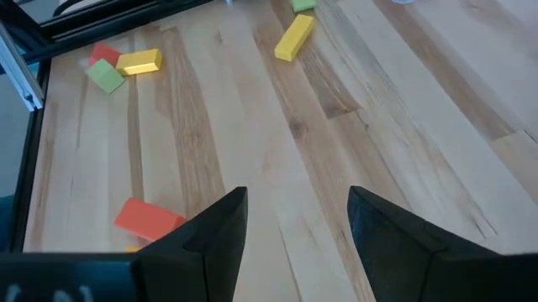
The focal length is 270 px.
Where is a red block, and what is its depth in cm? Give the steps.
Location: (145, 219)
Endpoints: (143, 238), (156, 207)
Span in the image = sqrt((156 - 143)^2 + (238 - 207)^2) = 34 px
Physical span: about 3.0 cm
Distance = focal length * physical span / span in the image = 270 * 3.0 / 34 = 23.8 cm
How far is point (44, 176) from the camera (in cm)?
33.8
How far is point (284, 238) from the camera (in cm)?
25.7
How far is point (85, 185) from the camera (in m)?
0.32
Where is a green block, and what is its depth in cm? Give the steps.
Location: (102, 72)
Endpoints: (96, 84), (113, 67)
Span in the image = sqrt((113 - 96)^2 + (84 - 67)^2) = 24 px
Physical span: about 3.2 cm
Distance = focal length * physical span / span in the image = 270 * 3.2 / 24 = 36.0 cm
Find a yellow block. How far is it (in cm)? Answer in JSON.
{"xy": [299, 29], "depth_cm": 36.2}
